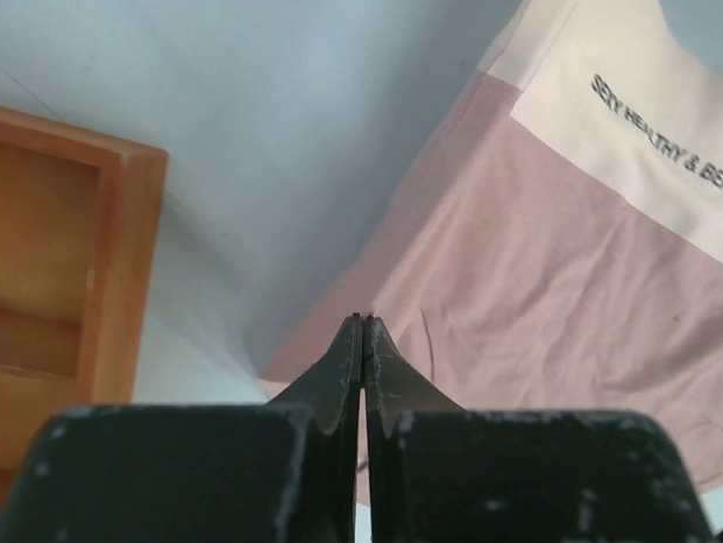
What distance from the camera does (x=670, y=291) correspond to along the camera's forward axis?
0.240 meters

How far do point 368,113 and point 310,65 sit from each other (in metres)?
0.032

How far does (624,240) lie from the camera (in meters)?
0.230

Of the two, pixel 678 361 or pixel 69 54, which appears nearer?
pixel 69 54

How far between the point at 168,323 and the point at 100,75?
0.368 ft

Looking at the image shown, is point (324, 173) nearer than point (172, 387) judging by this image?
Yes

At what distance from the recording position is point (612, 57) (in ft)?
0.674

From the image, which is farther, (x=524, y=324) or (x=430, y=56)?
(x=524, y=324)

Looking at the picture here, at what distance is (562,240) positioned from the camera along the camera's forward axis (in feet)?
0.742

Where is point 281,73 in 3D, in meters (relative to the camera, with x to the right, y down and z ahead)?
(-0.034, -0.085, 0.195)

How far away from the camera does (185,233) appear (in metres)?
0.210

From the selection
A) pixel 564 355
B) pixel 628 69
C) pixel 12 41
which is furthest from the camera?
pixel 564 355

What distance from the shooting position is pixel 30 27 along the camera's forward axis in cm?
18.3

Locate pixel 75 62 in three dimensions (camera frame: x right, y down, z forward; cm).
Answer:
(-11.8, -8.6, 18.7)

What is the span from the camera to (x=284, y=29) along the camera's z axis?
19.1 cm

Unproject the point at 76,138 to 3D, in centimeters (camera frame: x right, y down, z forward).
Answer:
(-9.9, -4.6, 15.8)

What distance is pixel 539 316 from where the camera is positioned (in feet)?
0.774

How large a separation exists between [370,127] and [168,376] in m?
0.157

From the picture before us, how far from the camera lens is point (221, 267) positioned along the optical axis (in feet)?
0.707

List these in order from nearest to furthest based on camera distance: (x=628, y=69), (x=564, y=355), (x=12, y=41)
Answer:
(x=12, y=41), (x=628, y=69), (x=564, y=355)

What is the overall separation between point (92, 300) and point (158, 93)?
91 mm

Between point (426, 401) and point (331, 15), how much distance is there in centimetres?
17.2

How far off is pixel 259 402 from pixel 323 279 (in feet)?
0.245
